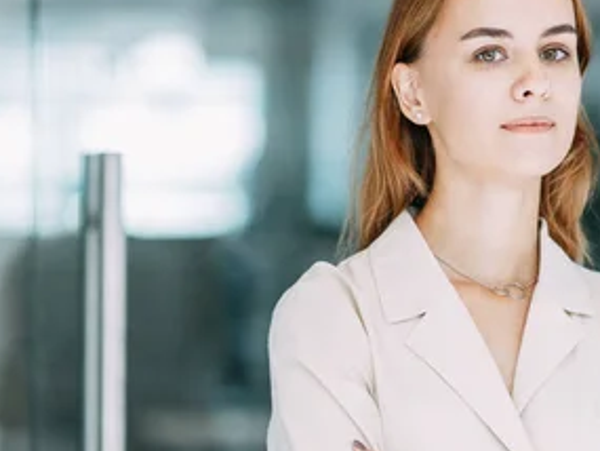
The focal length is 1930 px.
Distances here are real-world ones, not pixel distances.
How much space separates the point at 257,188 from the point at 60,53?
450 mm

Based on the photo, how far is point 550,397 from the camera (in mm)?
2198

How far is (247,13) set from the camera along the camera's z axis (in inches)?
146

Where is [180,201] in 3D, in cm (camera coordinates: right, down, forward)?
(-23, -5, 369)

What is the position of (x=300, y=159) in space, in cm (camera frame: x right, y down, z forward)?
(0, -13, 369)

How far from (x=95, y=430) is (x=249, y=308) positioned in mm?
1048

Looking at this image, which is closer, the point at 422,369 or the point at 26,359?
the point at 422,369

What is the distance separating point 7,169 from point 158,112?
0.31 m

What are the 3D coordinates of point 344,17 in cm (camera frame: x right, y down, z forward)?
(8, -40, 372)

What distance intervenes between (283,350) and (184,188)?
1.54m

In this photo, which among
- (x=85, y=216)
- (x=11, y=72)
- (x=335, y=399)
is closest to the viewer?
(x=335, y=399)

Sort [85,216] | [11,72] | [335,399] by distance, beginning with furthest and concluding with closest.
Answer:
[11,72]
[85,216]
[335,399]

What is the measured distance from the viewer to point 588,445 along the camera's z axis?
219 cm

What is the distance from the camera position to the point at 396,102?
232 cm

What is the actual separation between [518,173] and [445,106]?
0.12 m

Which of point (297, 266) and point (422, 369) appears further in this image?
point (297, 266)

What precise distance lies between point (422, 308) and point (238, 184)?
1525 mm

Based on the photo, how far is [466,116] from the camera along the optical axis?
2190 millimetres

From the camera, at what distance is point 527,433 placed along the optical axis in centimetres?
218

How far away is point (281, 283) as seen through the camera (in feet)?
12.2

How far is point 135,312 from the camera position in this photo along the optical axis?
3688mm

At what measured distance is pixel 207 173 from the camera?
12.1ft

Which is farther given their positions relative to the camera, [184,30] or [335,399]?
[184,30]
